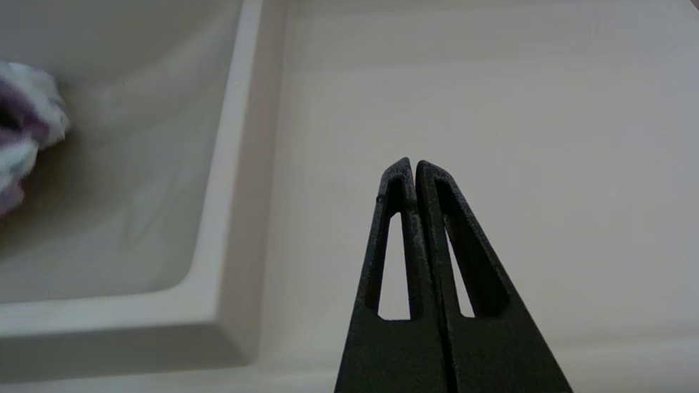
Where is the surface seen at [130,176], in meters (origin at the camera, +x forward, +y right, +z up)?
(0.379, -0.175, 0.016)

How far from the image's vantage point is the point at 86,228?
0.355 metres

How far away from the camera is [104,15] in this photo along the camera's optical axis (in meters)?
0.421

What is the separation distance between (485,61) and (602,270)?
0.195 meters

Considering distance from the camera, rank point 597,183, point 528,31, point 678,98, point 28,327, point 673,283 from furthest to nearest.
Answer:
point 528,31 → point 678,98 → point 597,183 → point 673,283 → point 28,327

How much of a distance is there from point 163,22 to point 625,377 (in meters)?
0.448

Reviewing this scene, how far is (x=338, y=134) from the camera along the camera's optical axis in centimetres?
33.5

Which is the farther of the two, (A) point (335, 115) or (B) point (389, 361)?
(A) point (335, 115)

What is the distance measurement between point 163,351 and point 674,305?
0.276 m

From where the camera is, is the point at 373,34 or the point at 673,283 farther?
the point at 373,34

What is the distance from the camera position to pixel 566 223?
276 mm

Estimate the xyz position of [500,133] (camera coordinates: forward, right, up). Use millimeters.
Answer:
(323, 110, 46)

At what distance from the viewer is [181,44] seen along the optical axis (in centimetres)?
43.3

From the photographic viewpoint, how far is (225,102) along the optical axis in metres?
0.286

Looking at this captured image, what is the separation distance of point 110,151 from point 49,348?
22.2 cm

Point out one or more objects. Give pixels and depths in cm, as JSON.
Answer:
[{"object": "bare tabletop", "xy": [531, 151], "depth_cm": 31.1}, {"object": "basin", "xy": [142, 115], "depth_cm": 42.3}]

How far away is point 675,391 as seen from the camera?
0.218m

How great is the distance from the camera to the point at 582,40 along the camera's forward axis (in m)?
0.373
